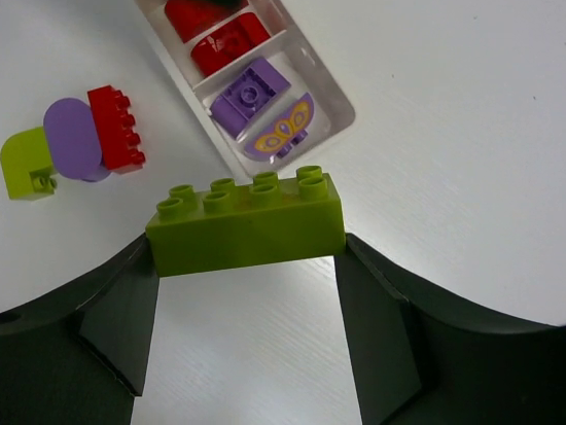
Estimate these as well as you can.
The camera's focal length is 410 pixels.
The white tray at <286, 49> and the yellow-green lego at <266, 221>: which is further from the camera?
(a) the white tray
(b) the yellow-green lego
(a)

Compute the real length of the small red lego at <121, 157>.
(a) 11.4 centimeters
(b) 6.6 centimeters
(b)

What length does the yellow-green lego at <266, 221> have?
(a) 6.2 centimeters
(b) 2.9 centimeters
(a)

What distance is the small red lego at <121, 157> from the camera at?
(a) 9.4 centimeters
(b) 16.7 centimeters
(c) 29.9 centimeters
(c)

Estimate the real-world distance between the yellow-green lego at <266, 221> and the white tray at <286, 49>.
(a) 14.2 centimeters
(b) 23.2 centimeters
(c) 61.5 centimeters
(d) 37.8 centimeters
(b)

